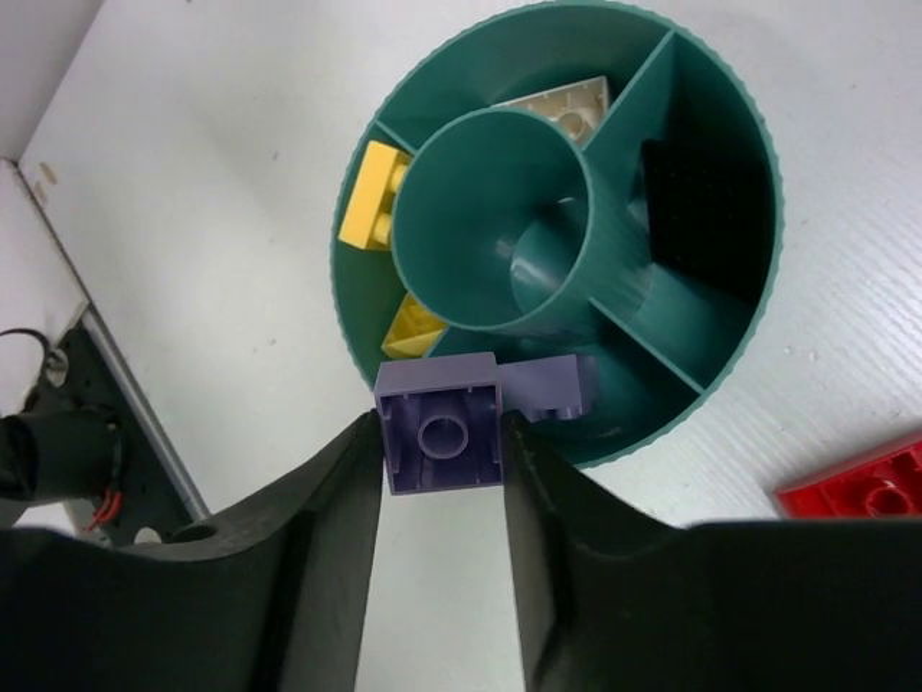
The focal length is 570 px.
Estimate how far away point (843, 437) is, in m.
0.217
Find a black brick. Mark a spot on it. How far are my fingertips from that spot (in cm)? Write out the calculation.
Where the fingertips would meet: at (443, 424), depth: about 14.9 cm
Black brick: at (702, 188), depth: about 18.8 cm
Ahead = object depth - fingertip depth = 18.8 - 14.9 = 3.9 cm
Right of the fingertips: about 8.4 cm
Down from the fingertips: about -7.3 cm
Distance = sqrt(ahead^2 + right^2 + down^2) = sqrt(3.9^2 + 8.4^2 + (-7.3)^2) = 11.8 cm
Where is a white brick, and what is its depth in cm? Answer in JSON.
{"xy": [565, 104], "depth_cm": 21.9}
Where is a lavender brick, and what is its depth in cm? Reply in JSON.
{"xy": [441, 427], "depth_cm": 14.7}
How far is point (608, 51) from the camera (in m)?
0.191
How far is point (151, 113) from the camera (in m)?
0.413
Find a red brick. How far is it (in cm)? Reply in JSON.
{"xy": [860, 490], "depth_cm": 19.8}
